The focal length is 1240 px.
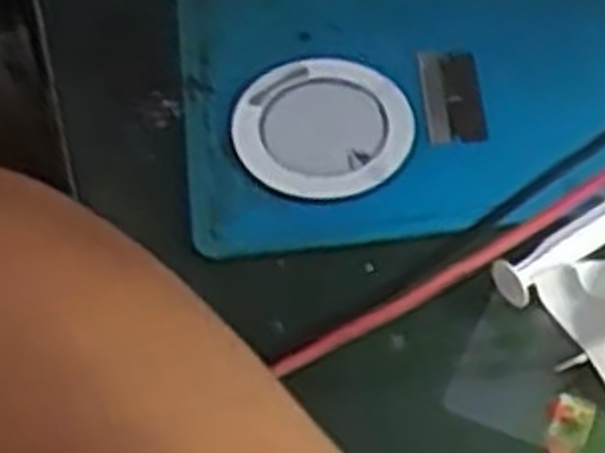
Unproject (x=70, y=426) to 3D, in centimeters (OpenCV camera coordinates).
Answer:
(-4.9, 4.2, 27.3)

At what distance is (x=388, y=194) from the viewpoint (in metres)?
0.385

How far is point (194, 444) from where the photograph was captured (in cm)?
26.0

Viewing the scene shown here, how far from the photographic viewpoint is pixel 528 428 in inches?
13.31

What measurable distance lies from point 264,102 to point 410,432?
12.4 centimetres

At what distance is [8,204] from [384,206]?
0.116 m

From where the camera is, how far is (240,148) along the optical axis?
1.301 feet

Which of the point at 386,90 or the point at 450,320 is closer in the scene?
the point at 450,320

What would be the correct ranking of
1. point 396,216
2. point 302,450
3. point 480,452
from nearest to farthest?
point 302,450 < point 480,452 < point 396,216

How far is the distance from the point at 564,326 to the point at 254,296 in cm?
9.1

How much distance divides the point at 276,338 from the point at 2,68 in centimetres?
94.3

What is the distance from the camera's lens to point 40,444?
28.0cm

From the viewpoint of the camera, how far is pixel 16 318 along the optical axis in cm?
28.1

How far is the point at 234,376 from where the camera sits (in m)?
0.279

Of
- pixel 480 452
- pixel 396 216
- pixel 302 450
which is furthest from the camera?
pixel 396 216

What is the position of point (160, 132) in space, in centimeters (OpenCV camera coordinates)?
(-4.5, -3.0, 40.6)

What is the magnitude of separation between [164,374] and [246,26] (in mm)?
191

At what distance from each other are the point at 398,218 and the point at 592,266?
62 mm

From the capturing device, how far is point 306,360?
1.125ft

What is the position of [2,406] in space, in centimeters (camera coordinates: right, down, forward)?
(-6.4, 3.9, 28.1)

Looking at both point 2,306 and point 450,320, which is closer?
point 2,306

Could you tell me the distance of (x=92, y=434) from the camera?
271 millimetres

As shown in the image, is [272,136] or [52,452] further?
[272,136]
